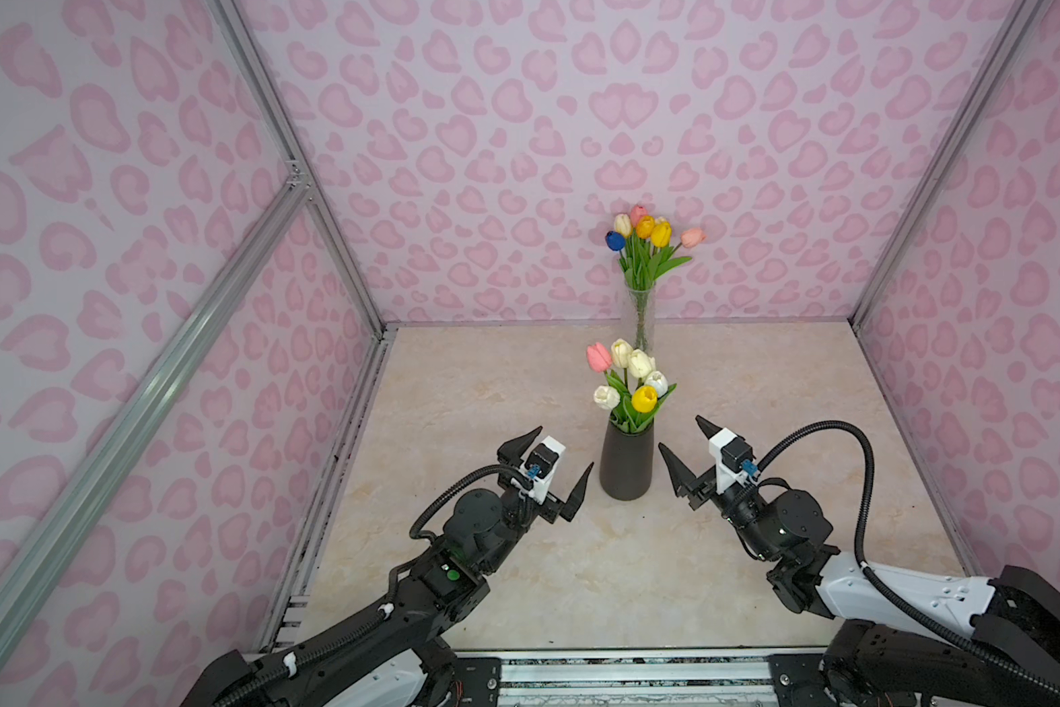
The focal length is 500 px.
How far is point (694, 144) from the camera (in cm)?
93.6
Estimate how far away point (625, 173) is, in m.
0.978
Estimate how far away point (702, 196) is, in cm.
101.9
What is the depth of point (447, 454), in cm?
100.7
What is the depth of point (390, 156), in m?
0.940
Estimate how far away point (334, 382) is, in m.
1.088
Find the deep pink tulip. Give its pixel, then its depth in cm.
(599, 357), 76.1 cm
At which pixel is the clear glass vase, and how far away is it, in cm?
(641, 295), 103.8 cm
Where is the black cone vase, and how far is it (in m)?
(626, 468), 0.925 m
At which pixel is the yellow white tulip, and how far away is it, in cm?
(622, 223), 96.4 cm
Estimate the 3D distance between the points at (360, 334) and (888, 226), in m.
1.209
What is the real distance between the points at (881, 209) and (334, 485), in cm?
123.1
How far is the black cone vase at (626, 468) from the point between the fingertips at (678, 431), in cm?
21.0
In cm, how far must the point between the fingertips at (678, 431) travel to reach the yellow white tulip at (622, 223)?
43.4
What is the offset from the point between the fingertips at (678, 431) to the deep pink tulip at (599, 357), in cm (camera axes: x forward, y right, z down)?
1.5, -11.7, -10.9
